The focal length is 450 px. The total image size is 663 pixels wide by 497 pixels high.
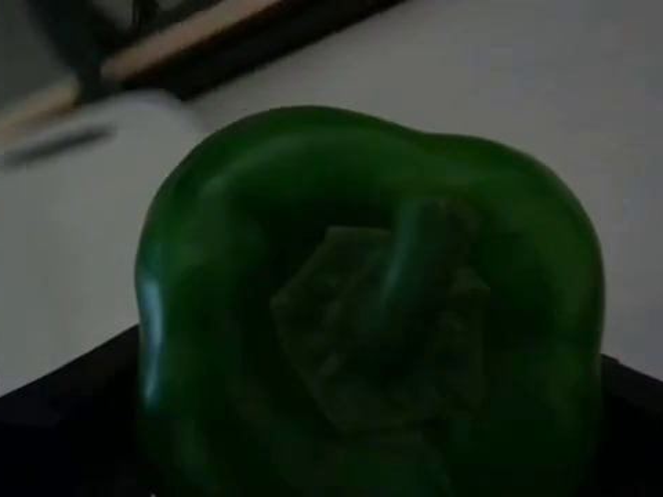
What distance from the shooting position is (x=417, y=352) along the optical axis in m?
0.059

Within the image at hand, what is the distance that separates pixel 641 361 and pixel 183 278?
26.6 centimetres

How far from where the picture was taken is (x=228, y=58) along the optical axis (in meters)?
0.238

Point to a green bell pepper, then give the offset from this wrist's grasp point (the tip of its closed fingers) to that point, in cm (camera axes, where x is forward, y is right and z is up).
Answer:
(368, 318), offset (-5.2, 0.4, 1.1)

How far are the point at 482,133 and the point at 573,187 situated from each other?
5.5 centimetres

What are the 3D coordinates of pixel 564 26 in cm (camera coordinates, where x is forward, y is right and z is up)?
(23.9, 11.9, 11.4)

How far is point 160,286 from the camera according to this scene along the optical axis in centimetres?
5.9

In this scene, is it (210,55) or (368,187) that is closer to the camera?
(368,187)

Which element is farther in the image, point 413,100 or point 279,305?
point 413,100

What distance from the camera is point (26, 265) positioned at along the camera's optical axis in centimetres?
18.9

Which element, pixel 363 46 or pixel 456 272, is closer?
pixel 456 272

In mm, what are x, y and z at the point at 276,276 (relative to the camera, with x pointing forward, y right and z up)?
(59, -7, -4)

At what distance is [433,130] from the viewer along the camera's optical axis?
0.244 m

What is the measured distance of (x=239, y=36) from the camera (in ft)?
0.780

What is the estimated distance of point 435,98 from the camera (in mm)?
243

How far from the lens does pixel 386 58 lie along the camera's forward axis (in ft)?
0.799

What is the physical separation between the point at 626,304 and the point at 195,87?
0.845 feet

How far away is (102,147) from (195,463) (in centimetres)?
16.7
